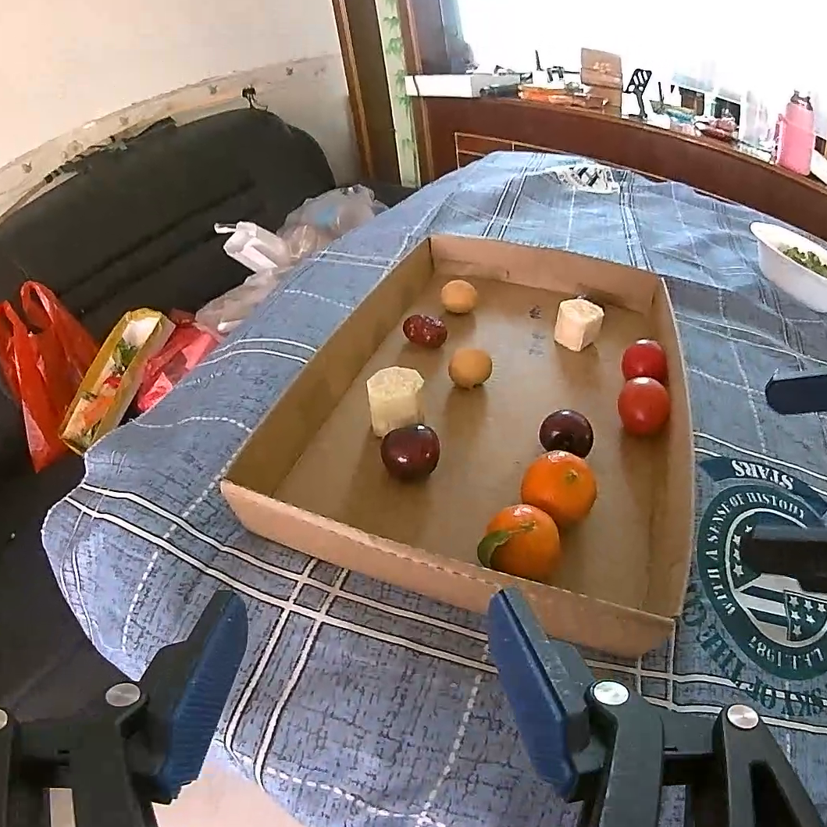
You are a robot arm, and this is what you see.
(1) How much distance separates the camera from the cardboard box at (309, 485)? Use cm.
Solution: 25.3
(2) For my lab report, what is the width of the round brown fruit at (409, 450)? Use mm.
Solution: 30
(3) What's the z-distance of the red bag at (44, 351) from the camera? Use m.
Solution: 0.769
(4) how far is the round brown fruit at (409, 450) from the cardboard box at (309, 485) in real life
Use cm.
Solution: 5.7
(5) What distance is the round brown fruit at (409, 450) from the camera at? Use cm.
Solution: 23.5
